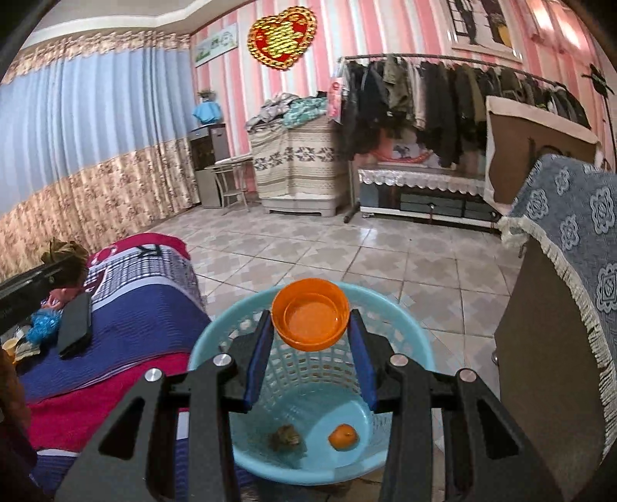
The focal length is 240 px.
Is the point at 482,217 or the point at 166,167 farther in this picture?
the point at 166,167

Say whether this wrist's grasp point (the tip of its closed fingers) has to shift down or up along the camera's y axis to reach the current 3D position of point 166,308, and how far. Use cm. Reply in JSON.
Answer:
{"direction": "down", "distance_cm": 4.3}

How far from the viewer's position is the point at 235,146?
2.561 metres

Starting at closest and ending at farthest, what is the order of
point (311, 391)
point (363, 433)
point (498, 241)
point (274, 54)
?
point (363, 433)
point (311, 391)
point (498, 241)
point (274, 54)

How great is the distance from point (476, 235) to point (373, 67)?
1436 mm

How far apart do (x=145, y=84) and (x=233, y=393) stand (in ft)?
10.485

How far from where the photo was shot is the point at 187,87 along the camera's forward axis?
87.50 inches

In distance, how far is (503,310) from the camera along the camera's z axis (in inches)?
31.32

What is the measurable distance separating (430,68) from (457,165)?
86.0cm

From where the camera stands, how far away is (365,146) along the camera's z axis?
64.86 inches

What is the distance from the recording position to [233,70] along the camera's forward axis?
2049 mm

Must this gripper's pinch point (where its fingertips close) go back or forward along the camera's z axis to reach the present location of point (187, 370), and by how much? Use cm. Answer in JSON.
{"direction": "forward", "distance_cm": 7.8}

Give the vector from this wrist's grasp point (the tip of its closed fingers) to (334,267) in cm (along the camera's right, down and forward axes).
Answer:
(13.2, 3.9, 116.0)

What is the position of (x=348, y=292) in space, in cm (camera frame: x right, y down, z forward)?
(5.0, 5.0, 30.2)

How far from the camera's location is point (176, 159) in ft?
7.949

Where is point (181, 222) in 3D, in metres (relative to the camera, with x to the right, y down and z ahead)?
(-1.447, -0.348, 2.386)

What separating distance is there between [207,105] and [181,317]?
9.389ft

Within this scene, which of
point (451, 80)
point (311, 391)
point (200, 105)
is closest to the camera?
point (311, 391)

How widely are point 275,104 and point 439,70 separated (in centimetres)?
134.7

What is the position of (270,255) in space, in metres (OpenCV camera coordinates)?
(-0.241, 0.014, 1.471)

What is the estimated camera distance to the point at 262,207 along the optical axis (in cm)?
243.0

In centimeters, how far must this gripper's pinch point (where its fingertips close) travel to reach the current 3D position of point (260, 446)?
26.3

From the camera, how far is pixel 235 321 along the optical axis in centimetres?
28.0

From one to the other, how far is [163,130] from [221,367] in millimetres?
3071

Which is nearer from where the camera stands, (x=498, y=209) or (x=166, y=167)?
(x=498, y=209)

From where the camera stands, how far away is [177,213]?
2637 millimetres

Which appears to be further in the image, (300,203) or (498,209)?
(300,203)
